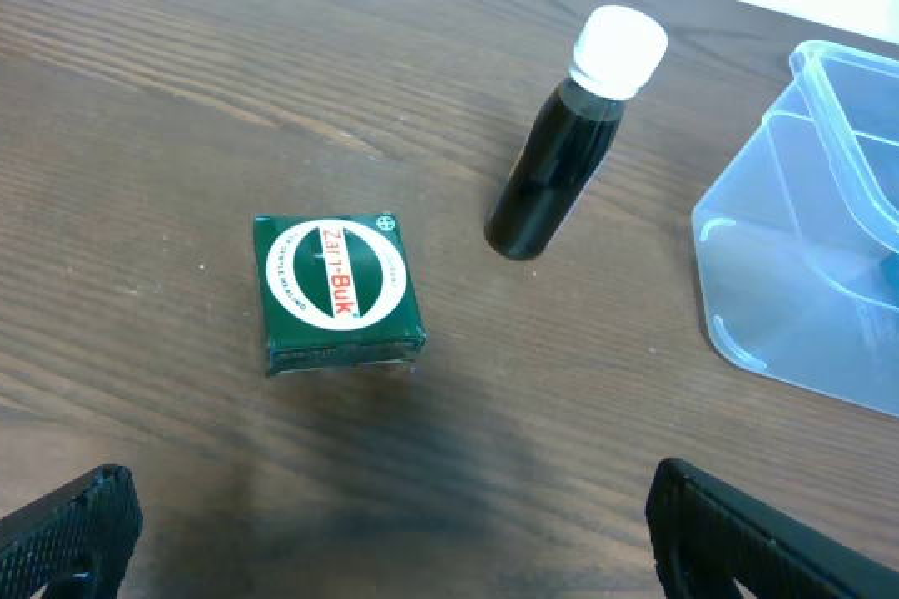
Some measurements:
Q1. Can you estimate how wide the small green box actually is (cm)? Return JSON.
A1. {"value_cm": 5.9}

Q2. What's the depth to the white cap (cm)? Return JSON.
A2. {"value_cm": 19.4}

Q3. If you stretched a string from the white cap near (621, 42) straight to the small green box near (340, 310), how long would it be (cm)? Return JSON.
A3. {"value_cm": 14.2}

